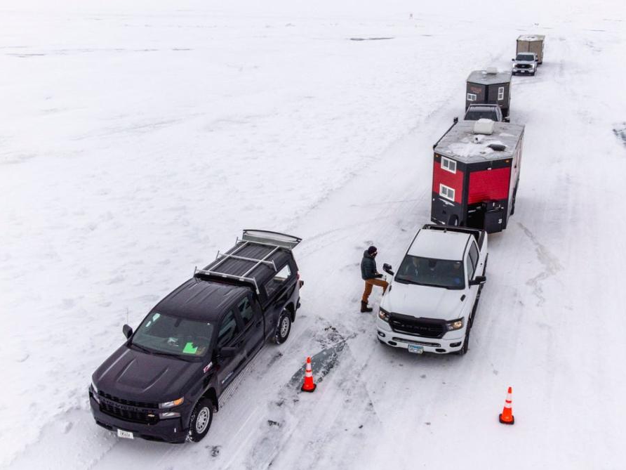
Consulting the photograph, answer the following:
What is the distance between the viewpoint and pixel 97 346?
1194 cm

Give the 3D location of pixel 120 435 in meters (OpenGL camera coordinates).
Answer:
(-2.87, -2.98, -8.93)

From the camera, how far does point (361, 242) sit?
16.8 meters

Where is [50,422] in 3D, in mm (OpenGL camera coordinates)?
(-4286, -3065, -9810)

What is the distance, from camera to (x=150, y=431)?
8.80 m

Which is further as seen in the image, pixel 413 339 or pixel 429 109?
pixel 429 109

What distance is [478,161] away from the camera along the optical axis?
1536cm

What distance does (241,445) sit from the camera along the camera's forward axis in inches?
370

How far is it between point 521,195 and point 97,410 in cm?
1544

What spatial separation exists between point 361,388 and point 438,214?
23.7ft

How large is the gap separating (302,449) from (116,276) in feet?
24.6

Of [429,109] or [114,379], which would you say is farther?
[429,109]

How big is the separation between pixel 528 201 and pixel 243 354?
12.5 meters

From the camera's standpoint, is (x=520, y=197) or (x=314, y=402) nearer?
(x=314, y=402)

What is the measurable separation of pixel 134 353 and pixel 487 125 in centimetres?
1177

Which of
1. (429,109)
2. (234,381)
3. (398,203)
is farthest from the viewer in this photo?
(429,109)

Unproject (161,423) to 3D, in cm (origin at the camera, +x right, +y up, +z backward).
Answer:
(-222, -276, -878)

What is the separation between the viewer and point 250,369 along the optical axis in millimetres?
11277

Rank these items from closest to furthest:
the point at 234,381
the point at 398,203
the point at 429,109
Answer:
1. the point at 234,381
2. the point at 398,203
3. the point at 429,109

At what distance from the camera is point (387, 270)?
12.5 m

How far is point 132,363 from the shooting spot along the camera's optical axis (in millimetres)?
9439

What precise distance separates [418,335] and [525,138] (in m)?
18.1

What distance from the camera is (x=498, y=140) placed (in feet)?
54.4
